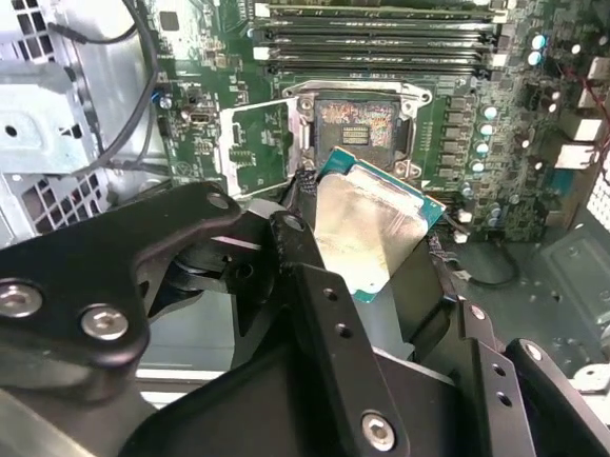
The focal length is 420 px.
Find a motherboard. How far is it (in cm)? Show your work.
Location: (459, 97)
Opposite edges: (158, 121), (602, 121)
Size in the image = 602 − 158 = 444 px
Real size ≈ 30.0 cm
Depth = focal length × real size / size in the image = 420 × 30.0 / 444 = 28.4 cm
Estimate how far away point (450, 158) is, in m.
0.306
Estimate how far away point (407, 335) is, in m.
0.132
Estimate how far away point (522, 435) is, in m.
0.076
